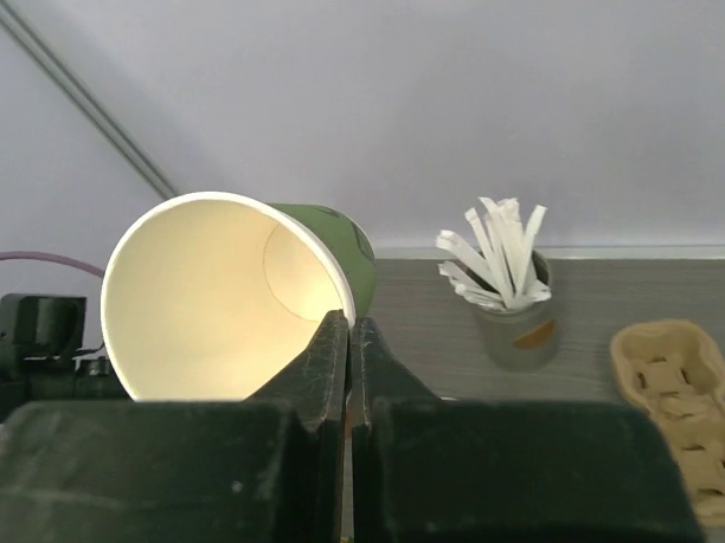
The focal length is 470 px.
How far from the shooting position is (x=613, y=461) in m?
0.032

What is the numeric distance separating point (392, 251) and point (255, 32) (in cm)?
43.4

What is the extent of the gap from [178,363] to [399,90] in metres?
0.538

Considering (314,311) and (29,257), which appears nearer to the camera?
(314,311)

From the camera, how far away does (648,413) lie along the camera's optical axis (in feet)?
1.627

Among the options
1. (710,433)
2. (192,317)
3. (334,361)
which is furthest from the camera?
(710,433)

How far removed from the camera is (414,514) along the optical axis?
0.030 metres

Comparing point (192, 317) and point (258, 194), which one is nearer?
point (192, 317)

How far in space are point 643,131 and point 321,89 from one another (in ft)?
1.380

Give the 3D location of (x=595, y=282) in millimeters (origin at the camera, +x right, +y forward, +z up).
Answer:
(344, 684, -16)

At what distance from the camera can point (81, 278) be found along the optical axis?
79.8 cm

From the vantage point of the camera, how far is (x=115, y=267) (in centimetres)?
14.6

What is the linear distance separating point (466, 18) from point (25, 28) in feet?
2.177

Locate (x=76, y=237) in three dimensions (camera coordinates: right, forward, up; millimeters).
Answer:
(-493, 788, 59)

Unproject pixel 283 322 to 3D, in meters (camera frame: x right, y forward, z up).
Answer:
(-0.036, 0.215, -0.024)

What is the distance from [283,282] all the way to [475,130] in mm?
500

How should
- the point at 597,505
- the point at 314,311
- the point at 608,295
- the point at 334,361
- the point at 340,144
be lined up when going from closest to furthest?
the point at 597,505
the point at 334,361
the point at 314,311
the point at 608,295
the point at 340,144

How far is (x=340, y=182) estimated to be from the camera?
79.4 cm

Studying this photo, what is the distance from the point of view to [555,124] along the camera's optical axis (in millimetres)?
592

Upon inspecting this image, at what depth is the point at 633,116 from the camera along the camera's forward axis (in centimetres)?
55.4

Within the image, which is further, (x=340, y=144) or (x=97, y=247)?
(x=97, y=247)

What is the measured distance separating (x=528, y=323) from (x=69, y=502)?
1.861 ft

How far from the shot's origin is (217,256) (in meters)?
0.185
